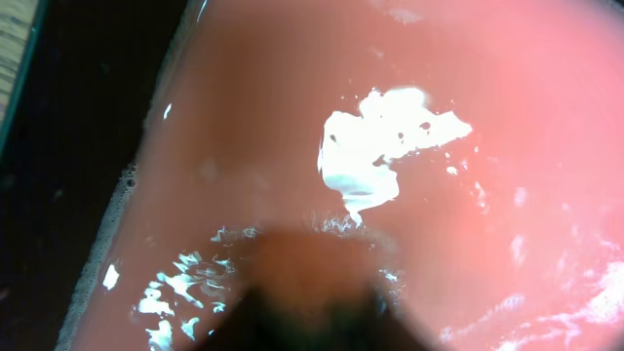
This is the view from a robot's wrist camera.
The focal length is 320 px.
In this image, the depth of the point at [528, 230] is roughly 10.6 centimeters.
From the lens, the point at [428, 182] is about 10.1 centimeters away.
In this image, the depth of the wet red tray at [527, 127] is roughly 9.9 centimeters.
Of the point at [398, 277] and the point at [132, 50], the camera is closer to the point at [132, 50].
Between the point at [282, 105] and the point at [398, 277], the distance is 6.8 centimeters.
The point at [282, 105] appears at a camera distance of 9.2 centimeters.
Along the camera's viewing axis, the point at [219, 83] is 8.9 centimeters out.
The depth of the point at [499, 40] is 9.3 centimeters.
